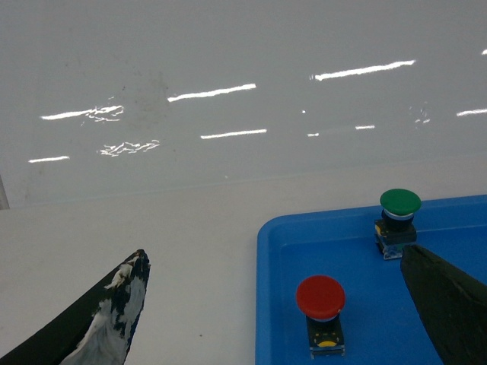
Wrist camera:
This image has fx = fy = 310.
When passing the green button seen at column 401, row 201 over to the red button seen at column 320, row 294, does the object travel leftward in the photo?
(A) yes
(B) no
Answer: (A)
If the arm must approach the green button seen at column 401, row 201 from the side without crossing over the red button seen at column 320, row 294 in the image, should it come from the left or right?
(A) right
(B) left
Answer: (A)
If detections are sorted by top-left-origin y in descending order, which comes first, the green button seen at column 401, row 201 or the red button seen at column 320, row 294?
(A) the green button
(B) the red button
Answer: (B)
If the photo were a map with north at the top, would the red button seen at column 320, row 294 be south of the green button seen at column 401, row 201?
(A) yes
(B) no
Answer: (A)
